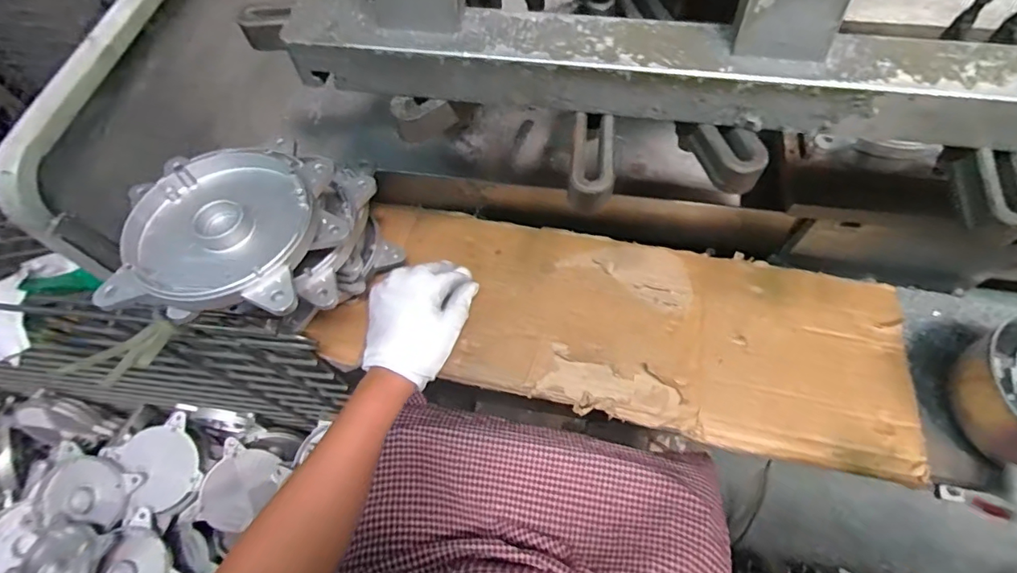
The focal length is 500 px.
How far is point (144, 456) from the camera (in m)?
0.821
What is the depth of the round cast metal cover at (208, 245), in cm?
40.2
